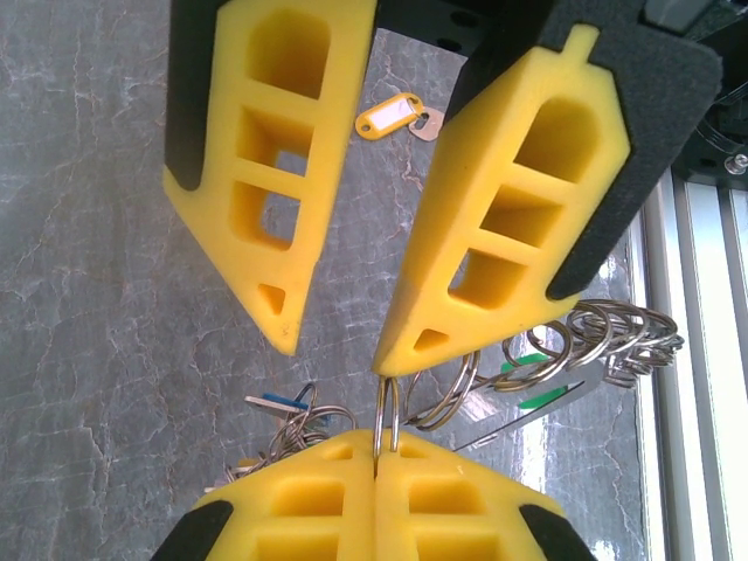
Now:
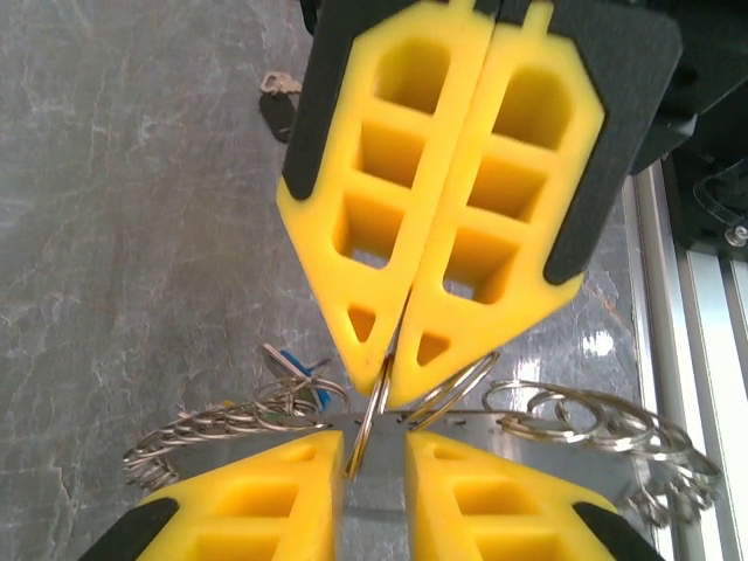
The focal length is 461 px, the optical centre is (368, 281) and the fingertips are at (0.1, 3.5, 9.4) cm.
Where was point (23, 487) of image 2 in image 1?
[60, 446]
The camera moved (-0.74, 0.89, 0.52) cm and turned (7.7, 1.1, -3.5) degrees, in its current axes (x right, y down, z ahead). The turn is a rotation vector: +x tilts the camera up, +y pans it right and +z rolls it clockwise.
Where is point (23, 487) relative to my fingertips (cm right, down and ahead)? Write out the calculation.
Same point in image 1: (60, 446)
Lens distortion: small
With the camera's turn undone = (60, 446) rotated by (-7.7, -1.1, 3.5) degrees = (16, 501)
Disparity in y = 501 - 487 = 14 px
Pixels from centre = 501 - 281 = 220 px
Depth = (focal length × move down - pixels from centre × move ahead) / disparity = (461 × 0.89 - 220 × 0.52) / 14 = (410.29 - 114.4) / 14 = 295.89 / 14 = 21.1 cm
Right of the camera ≈ -15.9 cm
Down from the camera ≈ 9.6 cm
From the fingertips = (right, down, depth) - fingertips = (-15.9, 9.6, 21.1) - (0.1, 3.5, 9.4) = (-16.0, 6.1, 11.7) cm
Between the fingers? no
